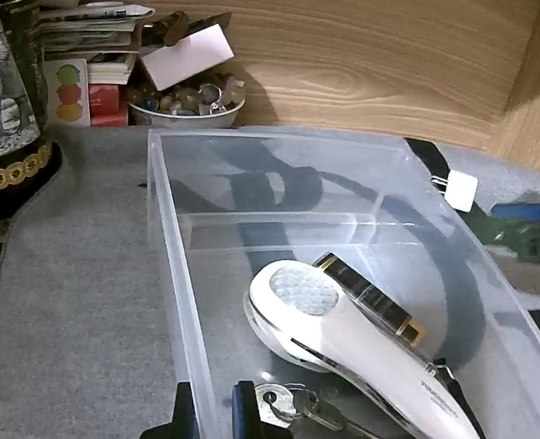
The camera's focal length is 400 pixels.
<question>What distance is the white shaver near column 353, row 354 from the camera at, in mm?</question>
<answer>171 mm</answer>
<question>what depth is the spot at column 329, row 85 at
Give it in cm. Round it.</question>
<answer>44 cm</answer>
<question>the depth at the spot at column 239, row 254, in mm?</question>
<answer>248 mm</answer>
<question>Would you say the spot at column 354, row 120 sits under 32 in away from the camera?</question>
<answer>yep</answer>
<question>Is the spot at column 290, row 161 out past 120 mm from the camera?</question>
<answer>yep</answer>
